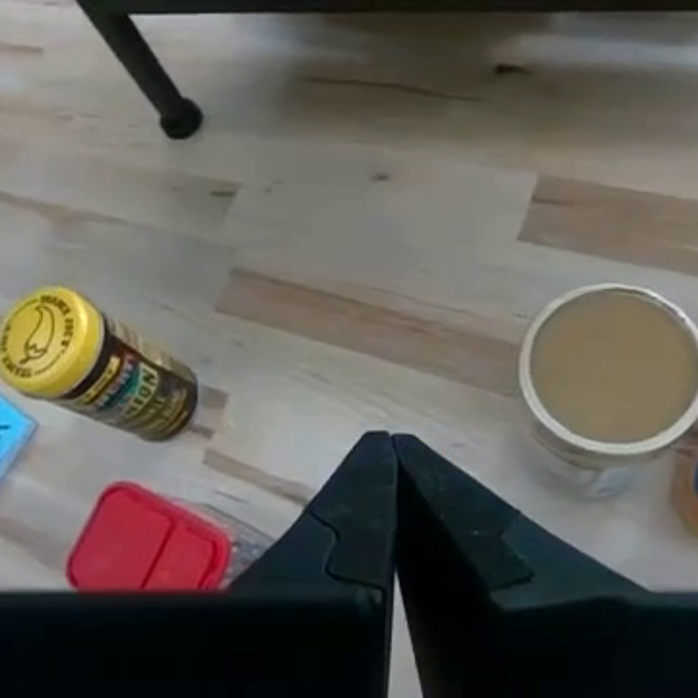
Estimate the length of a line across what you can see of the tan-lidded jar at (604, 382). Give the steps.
Physical size ~ 5.8 cm
Endpoints: (537, 315), (670, 448)
Size in the image = sqrt((670 - 537)**2 + (448 - 315)**2) = 188 px
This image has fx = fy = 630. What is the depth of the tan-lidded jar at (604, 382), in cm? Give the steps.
Distance from the camera = focal length * physical size / size in the image = 630 * 5.8 / 188 = 19.4 cm
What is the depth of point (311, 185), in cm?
39.4
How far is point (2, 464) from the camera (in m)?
0.379
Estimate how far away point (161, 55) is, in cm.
47.2
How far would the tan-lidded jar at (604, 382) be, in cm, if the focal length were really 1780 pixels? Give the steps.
Distance from the camera = focal length * physical size / size in the image = 1780 * 5.8 / 188 = 54.9 cm
